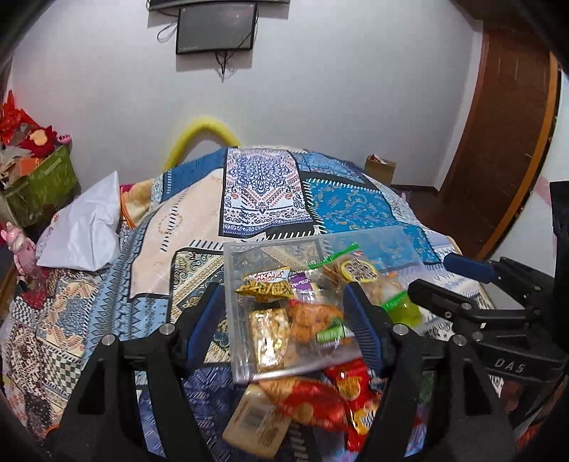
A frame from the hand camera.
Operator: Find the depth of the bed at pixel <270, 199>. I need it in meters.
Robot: ~0.427 m.
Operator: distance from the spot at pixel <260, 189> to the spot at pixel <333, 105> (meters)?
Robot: ~1.051 m.
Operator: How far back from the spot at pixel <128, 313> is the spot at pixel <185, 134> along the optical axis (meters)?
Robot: ~0.809 m.
